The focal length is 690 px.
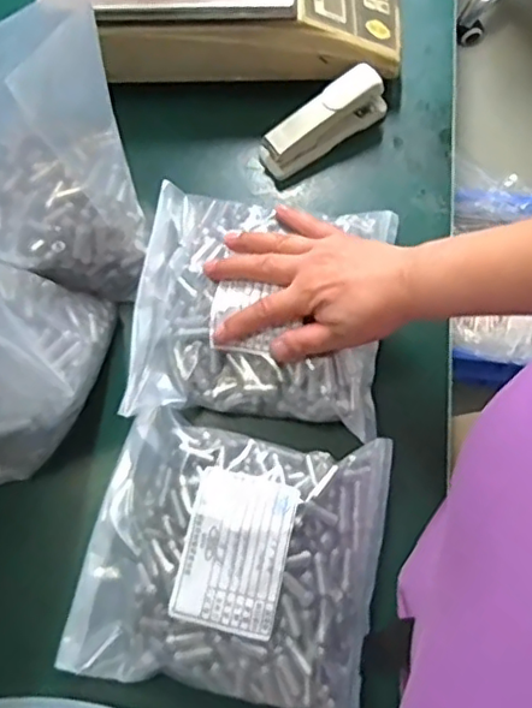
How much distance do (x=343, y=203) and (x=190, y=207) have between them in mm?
133

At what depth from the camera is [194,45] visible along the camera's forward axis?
22.03 inches

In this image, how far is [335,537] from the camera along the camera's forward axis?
490 millimetres

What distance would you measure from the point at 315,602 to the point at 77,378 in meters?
0.22

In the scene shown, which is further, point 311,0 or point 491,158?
point 491,158

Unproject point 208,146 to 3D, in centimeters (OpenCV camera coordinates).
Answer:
(-5.2, -19.1, 61.8)

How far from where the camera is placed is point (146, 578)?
503 millimetres

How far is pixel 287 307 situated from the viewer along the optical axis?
49.7 centimetres

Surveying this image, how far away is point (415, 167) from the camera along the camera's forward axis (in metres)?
0.59

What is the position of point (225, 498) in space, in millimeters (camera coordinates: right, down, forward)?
(-27, 97, 488)

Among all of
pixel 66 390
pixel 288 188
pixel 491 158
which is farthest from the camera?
pixel 491 158

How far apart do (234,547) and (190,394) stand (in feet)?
0.38

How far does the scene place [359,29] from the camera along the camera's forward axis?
1.862 ft

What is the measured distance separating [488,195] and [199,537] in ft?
2.89

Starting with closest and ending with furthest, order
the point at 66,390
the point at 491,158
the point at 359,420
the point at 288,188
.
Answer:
1. the point at 66,390
2. the point at 359,420
3. the point at 288,188
4. the point at 491,158

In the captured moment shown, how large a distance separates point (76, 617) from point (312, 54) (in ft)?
1.56

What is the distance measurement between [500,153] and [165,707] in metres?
1.33

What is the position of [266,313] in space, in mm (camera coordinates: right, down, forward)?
(1, -30, 502)

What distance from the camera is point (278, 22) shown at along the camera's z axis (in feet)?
1.77

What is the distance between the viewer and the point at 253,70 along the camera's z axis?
0.59 metres

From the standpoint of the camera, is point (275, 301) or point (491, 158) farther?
point (491, 158)

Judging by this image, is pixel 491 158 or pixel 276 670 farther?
pixel 491 158

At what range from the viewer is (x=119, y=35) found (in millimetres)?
541
